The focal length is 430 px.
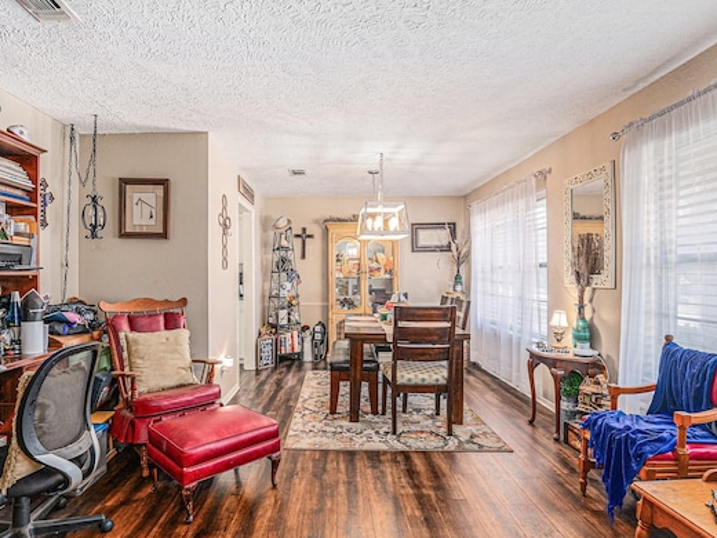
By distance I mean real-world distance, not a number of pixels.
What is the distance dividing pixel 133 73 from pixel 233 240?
215 centimetres

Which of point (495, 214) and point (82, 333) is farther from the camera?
point (495, 214)

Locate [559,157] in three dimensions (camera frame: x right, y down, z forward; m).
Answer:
(1.79, -1.00, 4.03)

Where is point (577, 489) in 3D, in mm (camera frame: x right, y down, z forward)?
(1267, 1286, 2609)

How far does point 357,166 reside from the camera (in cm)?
480

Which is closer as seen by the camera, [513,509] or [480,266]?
[513,509]

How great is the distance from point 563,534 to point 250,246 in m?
4.48

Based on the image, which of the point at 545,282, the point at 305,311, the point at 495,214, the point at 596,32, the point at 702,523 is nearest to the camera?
the point at 702,523

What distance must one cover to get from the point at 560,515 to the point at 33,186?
12.0 feet

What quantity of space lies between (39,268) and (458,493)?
2.89 metres

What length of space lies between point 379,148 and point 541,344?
2.26 meters

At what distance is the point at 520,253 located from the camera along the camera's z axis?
461 cm

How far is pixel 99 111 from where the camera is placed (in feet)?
9.97

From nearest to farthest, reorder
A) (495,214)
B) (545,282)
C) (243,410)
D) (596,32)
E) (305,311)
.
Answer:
(596,32)
(243,410)
(545,282)
(495,214)
(305,311)

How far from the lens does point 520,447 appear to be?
3190 mm

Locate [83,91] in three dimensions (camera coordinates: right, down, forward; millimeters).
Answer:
(-1835, -1181, 2723)

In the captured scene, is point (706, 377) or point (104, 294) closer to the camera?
point (706, 377)

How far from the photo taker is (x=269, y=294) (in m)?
6.22

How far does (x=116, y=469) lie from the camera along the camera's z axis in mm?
2699

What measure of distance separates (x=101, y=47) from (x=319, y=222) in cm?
451

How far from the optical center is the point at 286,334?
19.4 feet

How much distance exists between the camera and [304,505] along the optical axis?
2.32m

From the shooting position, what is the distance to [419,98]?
2987 mm
